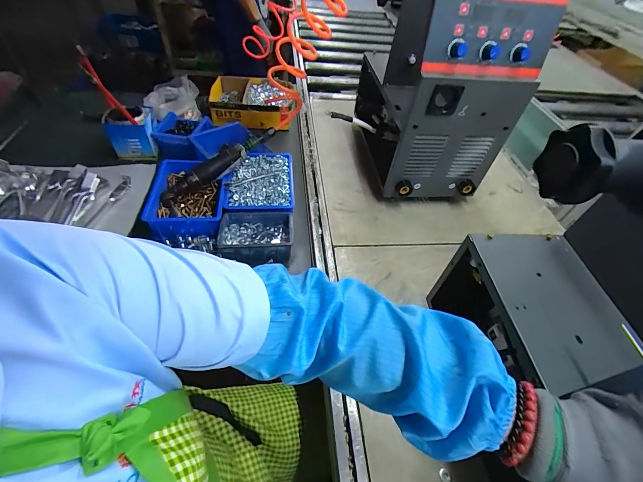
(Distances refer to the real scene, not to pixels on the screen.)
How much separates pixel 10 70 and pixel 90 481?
2064 millimetres

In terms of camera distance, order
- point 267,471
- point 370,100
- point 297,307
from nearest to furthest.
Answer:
point 297,307 < point 267,471 < point 370,100

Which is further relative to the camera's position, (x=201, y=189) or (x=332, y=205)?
(x=332, y=205)

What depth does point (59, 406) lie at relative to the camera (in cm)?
16.9

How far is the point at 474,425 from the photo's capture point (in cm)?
23.9

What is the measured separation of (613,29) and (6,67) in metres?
2.28

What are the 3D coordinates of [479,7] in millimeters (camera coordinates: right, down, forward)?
(259, -384, 506)

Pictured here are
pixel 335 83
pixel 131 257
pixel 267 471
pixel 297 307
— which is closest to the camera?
pixel 131 257

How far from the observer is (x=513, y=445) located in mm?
241

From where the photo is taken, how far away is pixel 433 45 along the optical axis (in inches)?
21.12

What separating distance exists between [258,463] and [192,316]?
0.41m

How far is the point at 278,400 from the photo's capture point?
0.61 meters

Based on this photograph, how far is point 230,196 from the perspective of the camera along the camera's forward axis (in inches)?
25.97

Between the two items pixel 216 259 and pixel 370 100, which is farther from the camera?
pixel 370 100

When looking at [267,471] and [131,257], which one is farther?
[267,471]

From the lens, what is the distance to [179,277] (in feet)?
0.75

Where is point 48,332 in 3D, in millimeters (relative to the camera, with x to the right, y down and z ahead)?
(-142, 48, 160)

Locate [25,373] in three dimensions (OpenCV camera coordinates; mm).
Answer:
(-151, 68, 157)

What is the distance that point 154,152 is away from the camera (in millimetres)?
805

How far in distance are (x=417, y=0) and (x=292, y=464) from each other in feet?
3.00

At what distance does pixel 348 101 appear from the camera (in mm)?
1156

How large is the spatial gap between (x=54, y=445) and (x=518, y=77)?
77.5cm

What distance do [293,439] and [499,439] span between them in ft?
1.42
